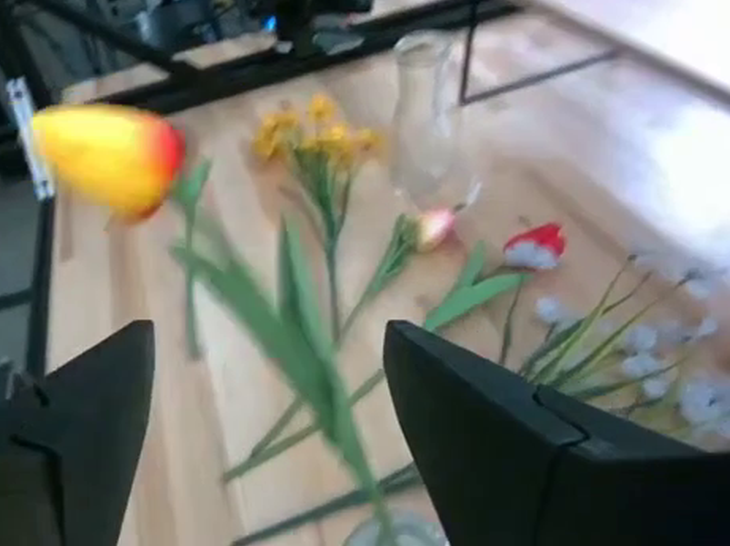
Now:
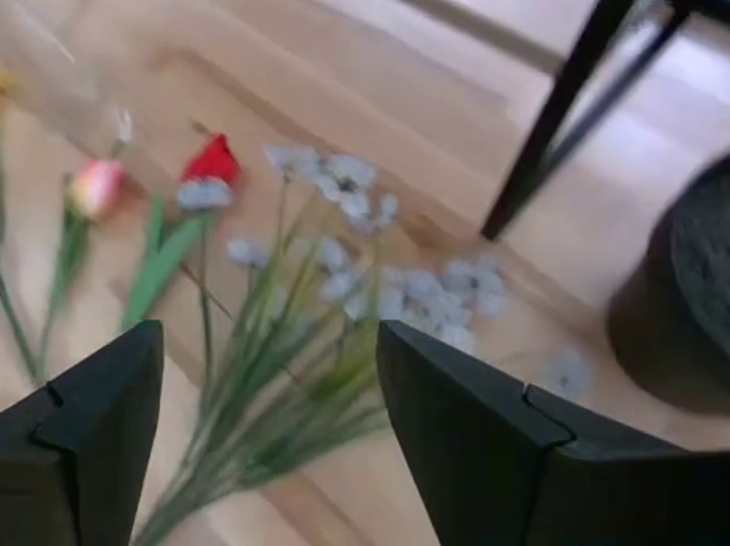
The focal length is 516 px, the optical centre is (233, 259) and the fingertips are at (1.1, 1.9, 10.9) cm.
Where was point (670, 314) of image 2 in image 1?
out of view
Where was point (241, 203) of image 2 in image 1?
[555, 279]
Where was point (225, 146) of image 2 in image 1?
[557, 232]
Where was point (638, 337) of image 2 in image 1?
out of view
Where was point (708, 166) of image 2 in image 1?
out of view
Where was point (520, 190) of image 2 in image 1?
out of view
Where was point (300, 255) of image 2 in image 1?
[606, 332]
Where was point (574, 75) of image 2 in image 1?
out of view
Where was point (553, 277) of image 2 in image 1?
out of view
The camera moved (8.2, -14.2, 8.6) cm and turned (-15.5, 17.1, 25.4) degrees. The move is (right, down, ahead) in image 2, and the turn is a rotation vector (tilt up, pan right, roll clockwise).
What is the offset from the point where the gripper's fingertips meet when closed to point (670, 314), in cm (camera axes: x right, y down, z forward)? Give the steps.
Same point in image 1: out of view, so can't triangulate
Depth ~ 20.4 cm
Right of the camera ~ 17.6 cm
Down from the camera ~ 2.2 cm
From the fingertips = (right, down, depth) - fingertips = (17.6, 2.2, 20.4) - (1.1, 1.9, 10.9) = (16.5, 0.3, 9.5) cm
Would the fingertips close on that exact spot? no
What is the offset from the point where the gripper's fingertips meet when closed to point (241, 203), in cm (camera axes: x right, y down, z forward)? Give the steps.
Same point in image 1: (555, 279)
Lens distortion: small
Without the rotation = (555, 279) rotated by (15.5, -17.1, -25.4) degrees = (336, 47)
Parallax in y = 47 - 203 = -156 px
Pixels from centre = 47 - 259 = -212 px
Depth = (focal length * move down - pixels from centre * move ahead) / parallax = (516 * (-14.2) - (-212) * 8.6) / (-156) = (-7327.2 - (-1823.2)) / (-156) = -5504 / (-156) = 35.3 cm
Right of the camera = (x - centre x) * depth / focal length = (241 - 233) * 35.3 / 516 = 0.5 cm
Down from the camera = (y - centre y) * depth / focal length = (203 - 259) * 35.3 / 516 = -3.8 cm
From the fingertips = (right, down, depth) - fingertips = (0.5, -3.8, 35.3) - (1.1, 1.9, 10.9) = (-0.6, -5.7, 24.4) cm
Would the fingertips close on that exact spot? no
